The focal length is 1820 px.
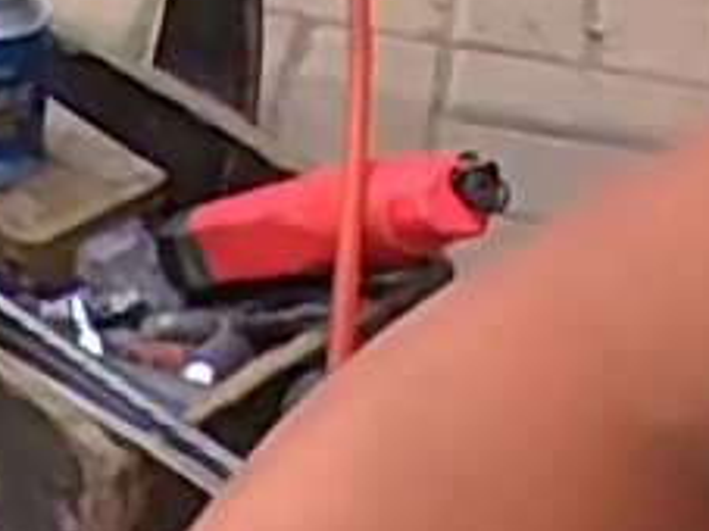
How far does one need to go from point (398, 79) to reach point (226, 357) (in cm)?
36.3

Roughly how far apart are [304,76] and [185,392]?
1.265 ft

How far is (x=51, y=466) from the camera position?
72.2 centimetres

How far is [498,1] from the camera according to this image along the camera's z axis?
49.53 inches

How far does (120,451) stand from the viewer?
705 millimetres

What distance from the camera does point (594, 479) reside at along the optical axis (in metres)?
0.30

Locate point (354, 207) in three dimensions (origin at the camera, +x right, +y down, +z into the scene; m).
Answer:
(0.000, -0.024, 0.778)

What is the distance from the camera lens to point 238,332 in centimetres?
83.1

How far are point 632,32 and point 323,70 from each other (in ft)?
0.72

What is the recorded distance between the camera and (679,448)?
296 mm

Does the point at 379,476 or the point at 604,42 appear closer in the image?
the point at 379,476

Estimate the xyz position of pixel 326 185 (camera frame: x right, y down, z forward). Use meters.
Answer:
(-0.012, -0.035, 0.809)

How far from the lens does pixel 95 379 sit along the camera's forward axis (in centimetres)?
75.5

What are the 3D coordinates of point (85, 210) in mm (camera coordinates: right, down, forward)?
(-132, -27, 893)

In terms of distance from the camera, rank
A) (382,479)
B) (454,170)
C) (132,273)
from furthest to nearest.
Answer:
(132,273) > (454,170) > (382,479)

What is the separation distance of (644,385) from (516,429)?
2.1cm

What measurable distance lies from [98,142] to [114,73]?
0.04m

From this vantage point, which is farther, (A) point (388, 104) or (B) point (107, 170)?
(A) point (388, 104)

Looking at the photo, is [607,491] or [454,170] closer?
[607,491]

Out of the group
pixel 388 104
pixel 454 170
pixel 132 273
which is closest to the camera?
pixel 454 170

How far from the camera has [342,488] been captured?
0.29 meters

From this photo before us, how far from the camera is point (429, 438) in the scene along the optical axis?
297mm

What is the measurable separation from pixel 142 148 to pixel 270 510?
65.6cm
